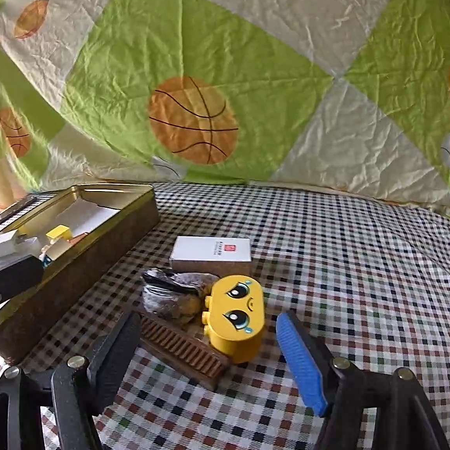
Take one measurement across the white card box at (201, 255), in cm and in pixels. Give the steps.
True size ~ 7.6 cm
Edge pixels: (170, 254), (251, 258)
Apparent size = sqrt((251 - 170)**2 + (258 - 254)**2) = 81 px
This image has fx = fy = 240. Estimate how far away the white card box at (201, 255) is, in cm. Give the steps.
Distance from the camera = focal length * true size / apparent size = 240 * 7.6 / 81 = 22.5 cm
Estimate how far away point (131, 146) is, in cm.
41.6
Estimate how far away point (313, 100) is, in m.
0.287
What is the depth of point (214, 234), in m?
0.301
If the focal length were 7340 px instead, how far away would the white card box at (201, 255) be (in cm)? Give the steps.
Distance from the camera = focal length * true size / apparent size = 7340 * 7.6 / 81 = 688.7 cm
